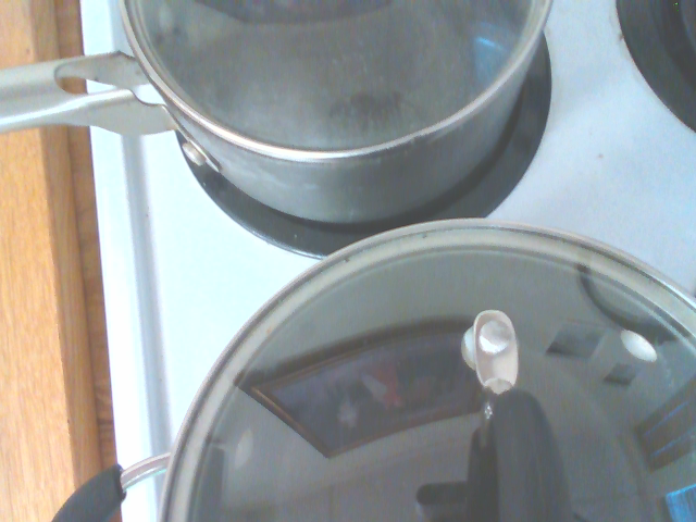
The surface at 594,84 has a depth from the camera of 34.0 centimeters.
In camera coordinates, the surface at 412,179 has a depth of 26.7 centimeters.
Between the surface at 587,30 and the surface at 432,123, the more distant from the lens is the surface at 587,30.
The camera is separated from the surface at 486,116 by 25.4 centimeters.
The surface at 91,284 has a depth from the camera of 32.9 centimeters.
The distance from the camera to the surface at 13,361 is 30.7 centimeters.
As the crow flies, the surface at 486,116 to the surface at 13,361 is 23.7 centimeters.
